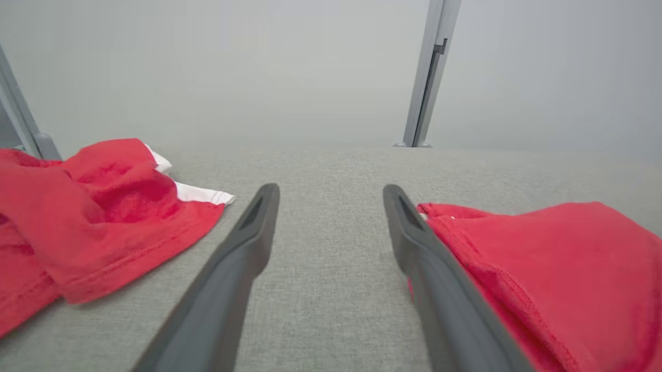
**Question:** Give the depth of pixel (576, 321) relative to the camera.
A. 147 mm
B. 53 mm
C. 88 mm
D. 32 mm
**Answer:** A

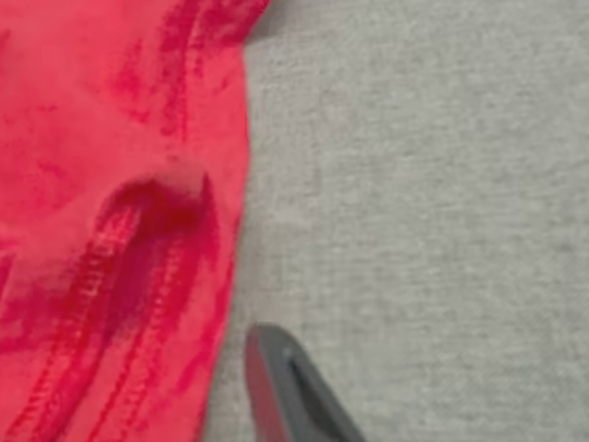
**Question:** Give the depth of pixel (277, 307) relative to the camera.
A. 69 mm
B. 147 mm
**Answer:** B

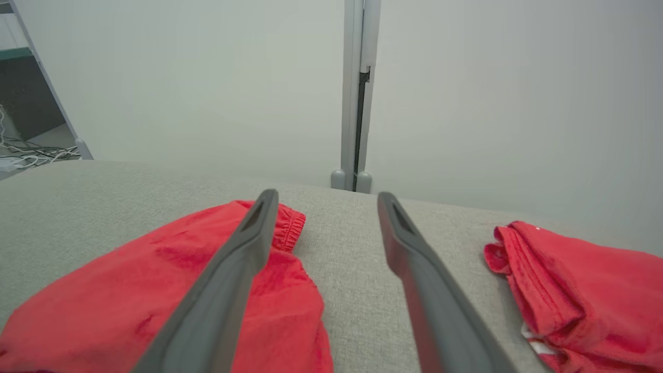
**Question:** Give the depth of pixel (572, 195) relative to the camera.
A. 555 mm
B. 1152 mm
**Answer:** A

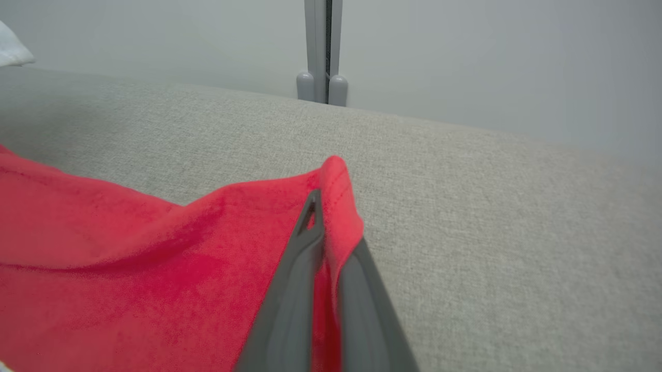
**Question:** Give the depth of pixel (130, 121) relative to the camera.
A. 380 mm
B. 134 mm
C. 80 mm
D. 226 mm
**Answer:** D

